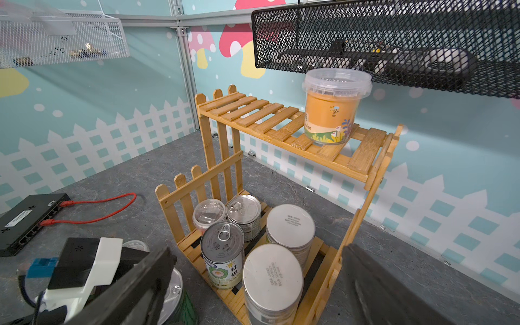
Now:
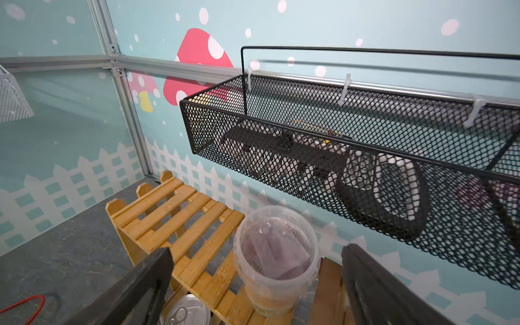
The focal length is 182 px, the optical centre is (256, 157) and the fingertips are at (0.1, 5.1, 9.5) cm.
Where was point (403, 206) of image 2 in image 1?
[451, 67]
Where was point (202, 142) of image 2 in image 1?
[263, 59]
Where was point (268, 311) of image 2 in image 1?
[326, 134]
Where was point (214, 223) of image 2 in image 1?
[273, 112]
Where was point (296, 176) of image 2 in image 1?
[348, 66]
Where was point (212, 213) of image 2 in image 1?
[271, 107]
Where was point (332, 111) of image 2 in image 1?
[382, 32]
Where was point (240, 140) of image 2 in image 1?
[296, 53]
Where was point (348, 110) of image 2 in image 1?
[399, 27]
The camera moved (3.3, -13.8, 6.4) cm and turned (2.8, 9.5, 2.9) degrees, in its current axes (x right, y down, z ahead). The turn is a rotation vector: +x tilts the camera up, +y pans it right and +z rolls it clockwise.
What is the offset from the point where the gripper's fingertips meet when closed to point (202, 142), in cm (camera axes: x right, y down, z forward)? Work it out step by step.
Same point in image 1: (263, 59)
Lens distortion: small, but non-square pixels can throw off triangulation
Depth by eye ≈ 27.9 cm
Right of the camera ≈ -8.2 cm
Down from the camera ≈ -2.1 cm
From the fingertips = (right, down, depth) - fingertips = (-8.2, -2.1, 27.9) - (0.1, 5.1, 9.5) = (-8.3, -7.2, 18.4) cm
Would closing now pinch that exact spot? no
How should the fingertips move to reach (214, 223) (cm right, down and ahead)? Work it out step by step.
Same point in image 1: (273, 112)
Lens distortion: small, but non-square pixels can throw off triangulation
Depth by eye ≈ 25.3 cm
Right of the camera ≈ -5.8 cm
Down from the camera ≈ 8.5 cm
From the fingertips = (right, down, depth) - fingertips = (-5.8, 8.5, 25.3) - (0.1, 5.1, 9.5) = (-5.9, 3.4, 15.8) cm
Would closing now pinch that exact spot? no
